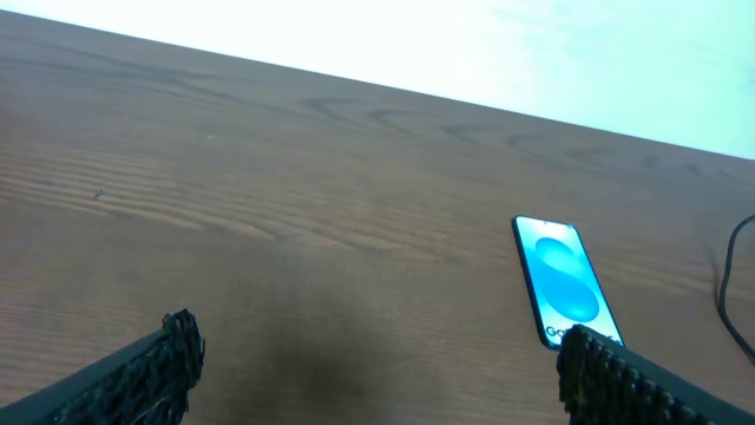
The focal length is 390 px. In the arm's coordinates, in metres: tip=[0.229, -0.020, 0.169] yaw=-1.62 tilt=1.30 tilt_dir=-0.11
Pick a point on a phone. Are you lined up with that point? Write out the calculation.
Phone: pixel (568, 296)
Where the gripper would land if lowered straight down: below the picture
Gap right in the picture ~ 0.214 m
Gap up in the picture ~ 0.164 m
Picture right, in the arm's axes = (cos(yaw), sin(yaw)) = (cos(-1.62), sin(-1.62)) = (-0.049, -0.999)
Picture up, in the arm's axes = (-sin(yaw), cos(yaw)) = (0.999, -0.049)
Move = gap right * picture right + gap up * picture up = 0.214 * (-0.049, -0.999) + 0.164 * (0.999, -0.049) = (0.153, -0.222) m
Goal = tip + move = (0.229, -0.020) + (0.153, -0.222) = (0.382, -0.242) m
Length of the move = sqrt(0.153**2 + (-0.222)**2) = 0.270 m
Lined up (within 0.02 m)? 0.270 >= 0.02, so no
